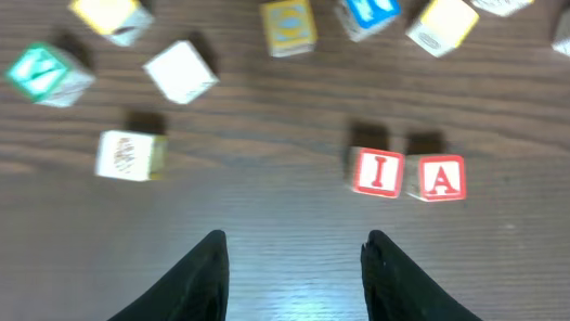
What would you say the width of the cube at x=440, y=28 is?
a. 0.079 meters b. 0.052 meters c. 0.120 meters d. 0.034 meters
d
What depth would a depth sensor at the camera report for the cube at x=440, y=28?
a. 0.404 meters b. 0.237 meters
b
